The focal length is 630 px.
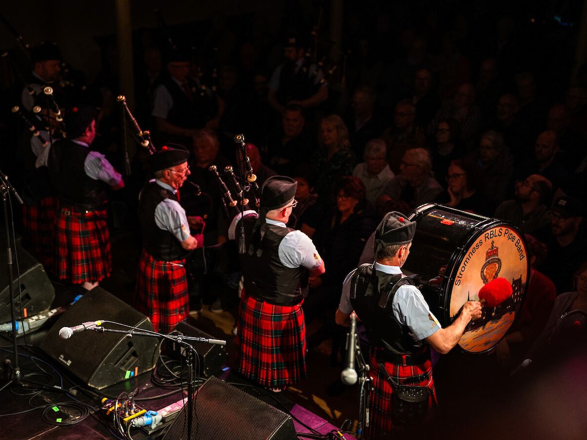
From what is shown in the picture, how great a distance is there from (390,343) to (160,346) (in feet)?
5.79

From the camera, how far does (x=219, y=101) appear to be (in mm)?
6646

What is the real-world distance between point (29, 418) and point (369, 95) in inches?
161

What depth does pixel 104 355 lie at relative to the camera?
3.64 metres

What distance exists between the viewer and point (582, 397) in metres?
1.03

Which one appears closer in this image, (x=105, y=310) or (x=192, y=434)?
(x=192, y=434)

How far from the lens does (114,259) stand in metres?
6.24

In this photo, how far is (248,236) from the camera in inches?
142

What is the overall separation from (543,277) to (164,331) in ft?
8.38

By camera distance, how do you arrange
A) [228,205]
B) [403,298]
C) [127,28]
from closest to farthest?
[403,298] → [228,205] → [127,28]

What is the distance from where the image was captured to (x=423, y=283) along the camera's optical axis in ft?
10.2

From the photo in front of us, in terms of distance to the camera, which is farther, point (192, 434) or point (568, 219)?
point (568, 219)

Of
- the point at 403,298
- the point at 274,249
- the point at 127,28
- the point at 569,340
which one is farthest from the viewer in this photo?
the point at 127,28

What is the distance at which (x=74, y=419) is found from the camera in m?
3.41

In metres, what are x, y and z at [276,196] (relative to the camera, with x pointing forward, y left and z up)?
(3.44, 0.09, 0.13)

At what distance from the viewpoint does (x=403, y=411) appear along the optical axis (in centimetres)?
299

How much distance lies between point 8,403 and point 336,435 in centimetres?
188

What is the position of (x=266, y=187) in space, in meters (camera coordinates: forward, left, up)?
(3.48, 0.15, 0.18)

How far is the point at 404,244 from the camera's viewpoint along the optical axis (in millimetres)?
2843

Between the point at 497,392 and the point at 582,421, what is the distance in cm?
15

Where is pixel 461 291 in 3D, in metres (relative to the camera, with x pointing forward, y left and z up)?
(3.04, -0.81, -0.35)

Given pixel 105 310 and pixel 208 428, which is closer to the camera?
pixel 208 428

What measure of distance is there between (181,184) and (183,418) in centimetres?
199
